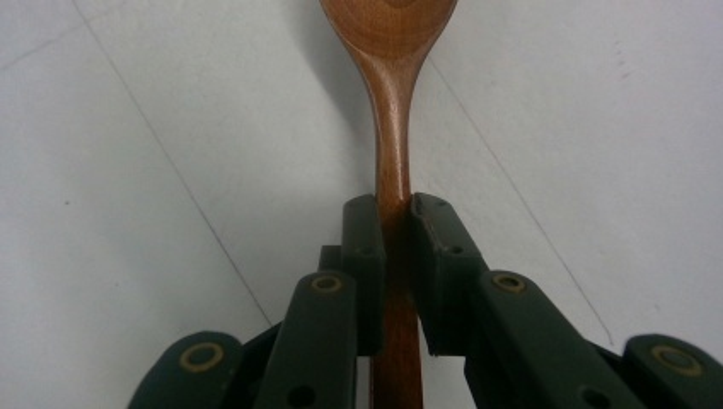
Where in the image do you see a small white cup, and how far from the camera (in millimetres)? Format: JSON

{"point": null, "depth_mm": null}

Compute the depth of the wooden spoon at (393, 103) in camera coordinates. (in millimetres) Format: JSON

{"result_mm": 94}

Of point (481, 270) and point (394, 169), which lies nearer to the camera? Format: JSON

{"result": "point (481, 270)"}

